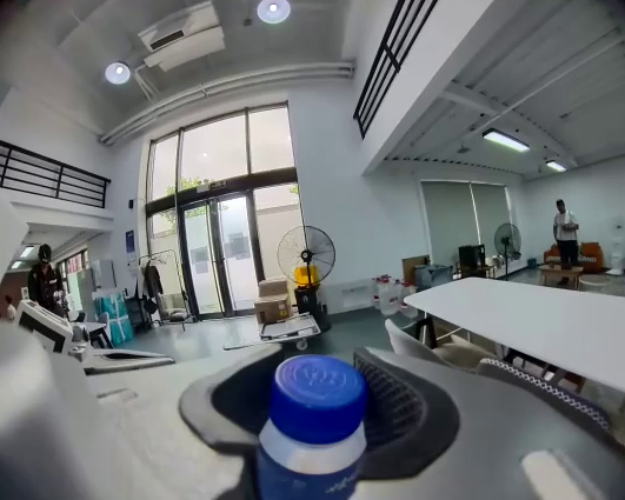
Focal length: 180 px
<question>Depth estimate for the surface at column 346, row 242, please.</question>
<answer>Approximately 310.4 cm.</answer>
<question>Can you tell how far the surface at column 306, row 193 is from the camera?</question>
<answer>314.8 cm.</answer>
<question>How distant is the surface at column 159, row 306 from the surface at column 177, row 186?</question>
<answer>Straight line: 268.3 cm.</answer>
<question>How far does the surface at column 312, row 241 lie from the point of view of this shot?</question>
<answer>264.2 cm, roughly.</answer>
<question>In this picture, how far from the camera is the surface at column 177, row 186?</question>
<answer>Roughly 325.7 cm.</answer>
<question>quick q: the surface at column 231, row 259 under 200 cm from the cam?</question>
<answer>Nope</answer>
